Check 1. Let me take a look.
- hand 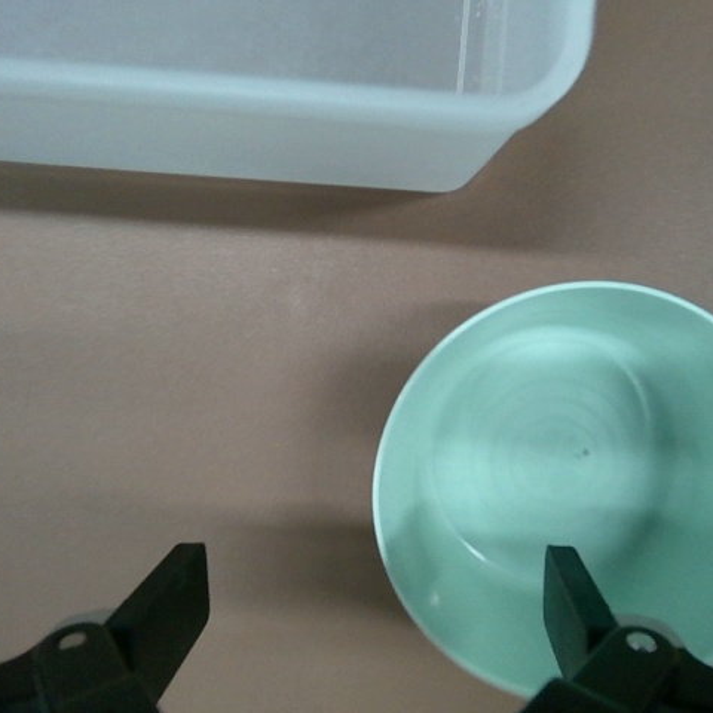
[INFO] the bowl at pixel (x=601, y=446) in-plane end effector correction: Right: 0.076 metres and up: 0.030 metres.
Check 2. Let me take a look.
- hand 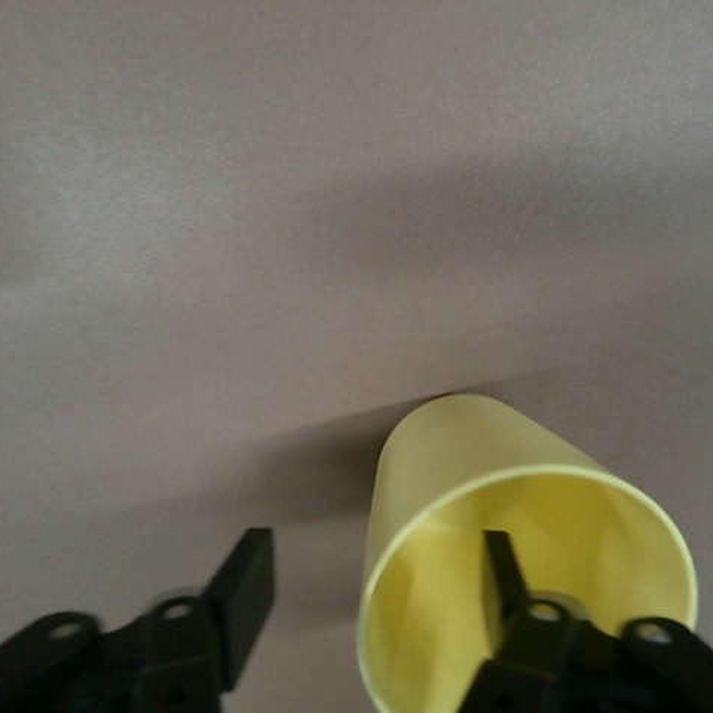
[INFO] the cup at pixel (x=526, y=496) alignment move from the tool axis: Right: 0.051 metres and up: 0.012 metres.
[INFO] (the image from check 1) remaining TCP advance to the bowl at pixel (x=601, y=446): 0.040 metres.
